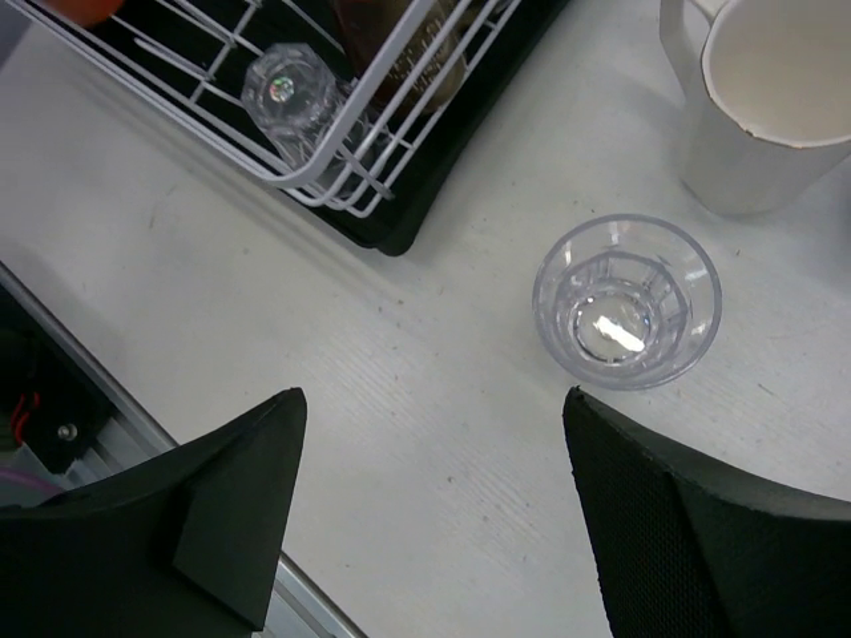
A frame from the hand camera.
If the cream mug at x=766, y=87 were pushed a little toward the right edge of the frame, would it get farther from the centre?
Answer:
yes
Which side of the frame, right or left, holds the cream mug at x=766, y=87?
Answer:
right
